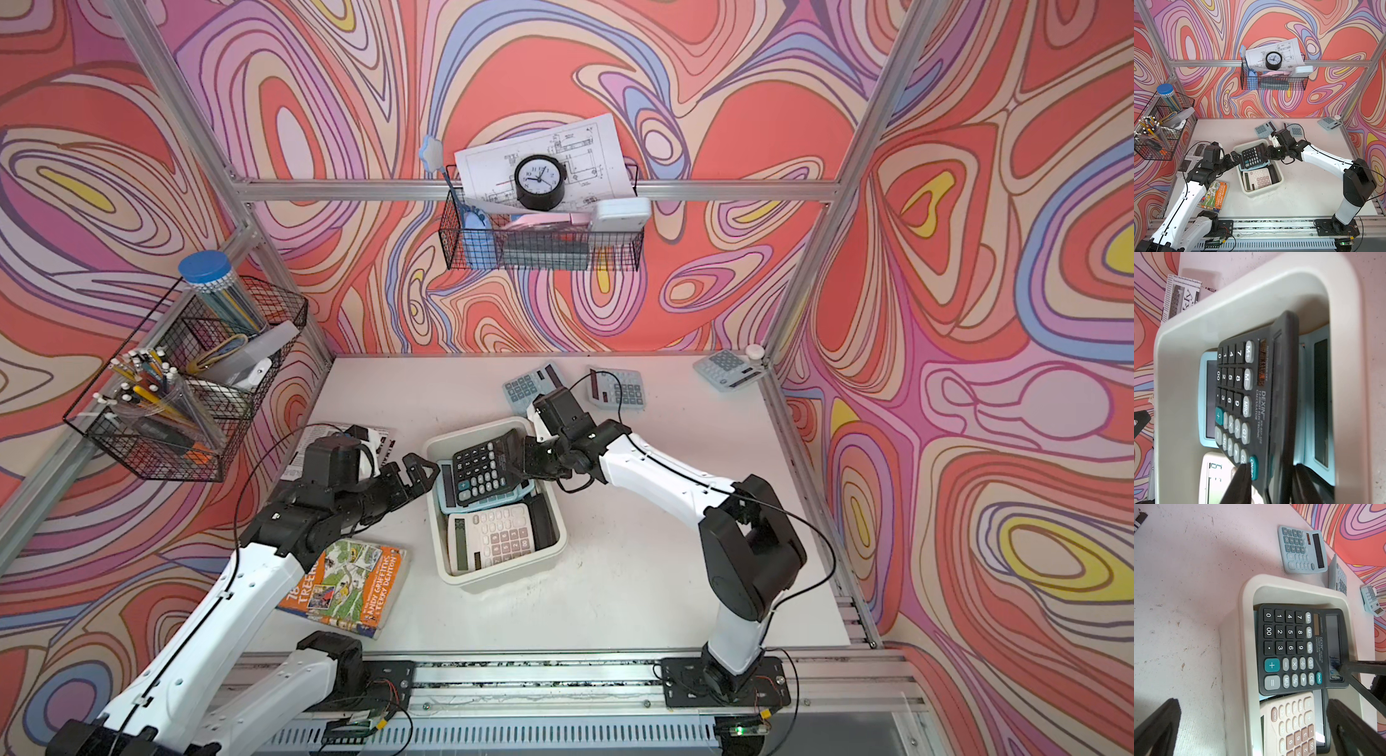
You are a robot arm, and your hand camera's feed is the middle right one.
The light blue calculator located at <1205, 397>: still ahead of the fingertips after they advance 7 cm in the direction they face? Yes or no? Yes
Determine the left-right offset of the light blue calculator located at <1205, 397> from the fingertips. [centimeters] 8.7 cm to the left, more or less.
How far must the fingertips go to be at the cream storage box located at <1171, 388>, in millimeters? 156 mm in a straight line.
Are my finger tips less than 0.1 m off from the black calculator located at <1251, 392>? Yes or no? Yes
